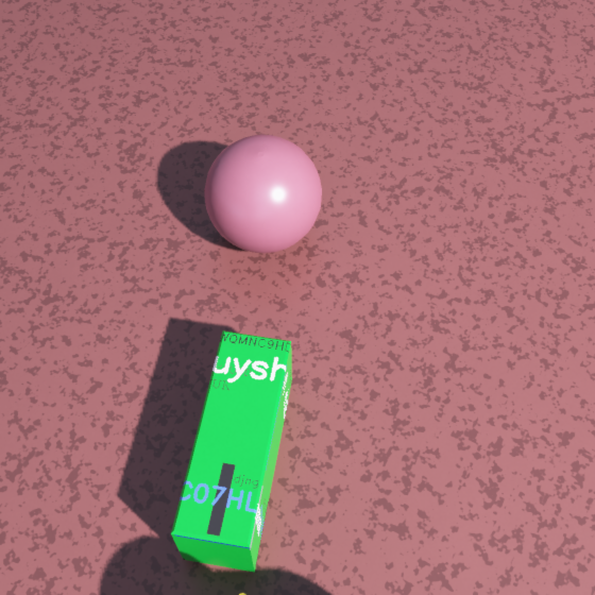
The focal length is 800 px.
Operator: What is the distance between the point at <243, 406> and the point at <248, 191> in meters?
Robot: 0.076
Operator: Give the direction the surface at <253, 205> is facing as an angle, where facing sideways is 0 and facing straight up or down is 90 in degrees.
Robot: 40
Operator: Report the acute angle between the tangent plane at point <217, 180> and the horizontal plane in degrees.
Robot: 50
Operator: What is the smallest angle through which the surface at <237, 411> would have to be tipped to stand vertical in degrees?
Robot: 90
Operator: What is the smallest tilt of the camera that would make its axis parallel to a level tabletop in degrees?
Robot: 58
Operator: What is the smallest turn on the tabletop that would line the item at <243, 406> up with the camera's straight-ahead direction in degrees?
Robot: 10
